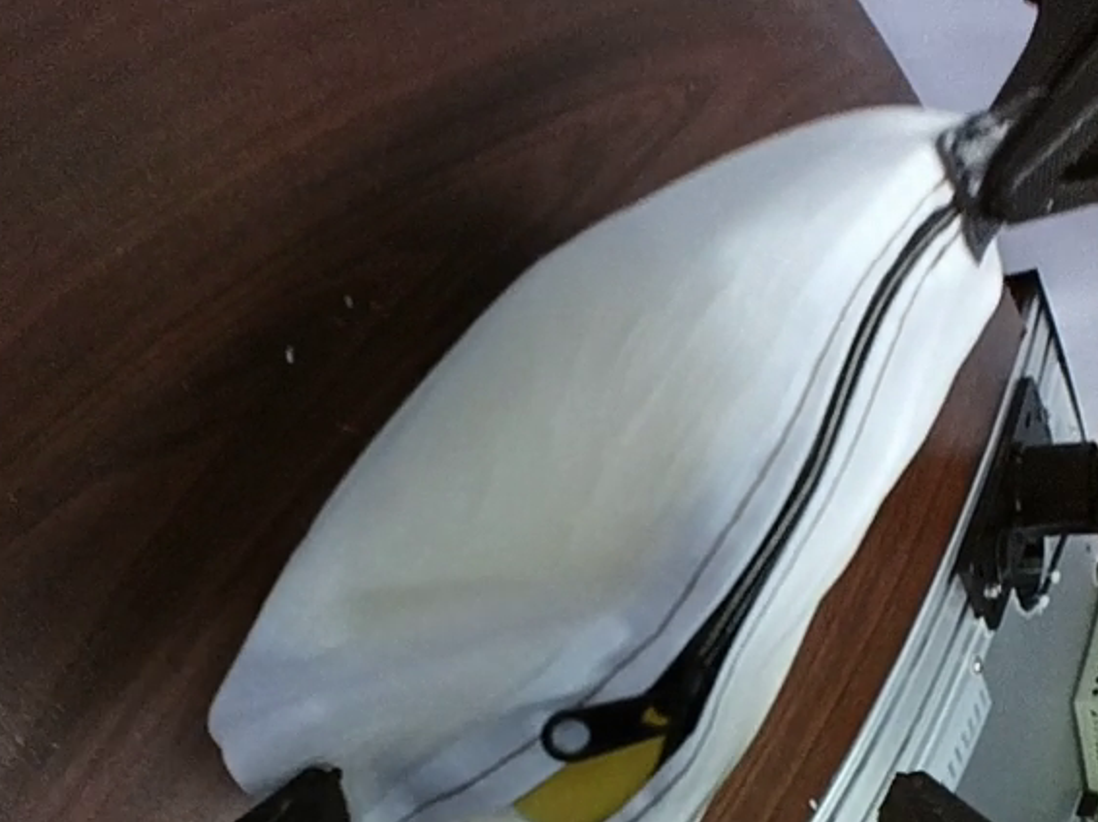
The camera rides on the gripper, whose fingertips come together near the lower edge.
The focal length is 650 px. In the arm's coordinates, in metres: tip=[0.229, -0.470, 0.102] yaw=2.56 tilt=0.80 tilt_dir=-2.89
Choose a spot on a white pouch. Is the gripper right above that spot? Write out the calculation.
White pouch: at (658, 446)
Going straight down, the gripper lands at: (615, 818)
Gap right in the image ≈ 0.000 m
Gap up in the image ≈ 0.058 m
Image right, in the arm's axes = (cos(yaw), sin(yaw)) = (cos(2.56), sin(2.56)) = (-0.836, 0.549)
Image up, in the arm's axes = (-sin(yaw), cos(yaw)) = (-0.549, -0.836)
Move = gap right * image right + gap up * image up = 0.000 * (-0.836, 0.549) + 0.058 * (-0.549, -0.836) = (-0.032, -0.048) m
Goal = tip + move = (0.229, -0.470) + (-0.032, -0.048) = (0.197, -0.518) m
Length of the move = sqrt((-0.032)^2 + (-0.048)^2) = 0.058 m
Lined up (within 0.02 m)? 0.058 >= 0.02, so no
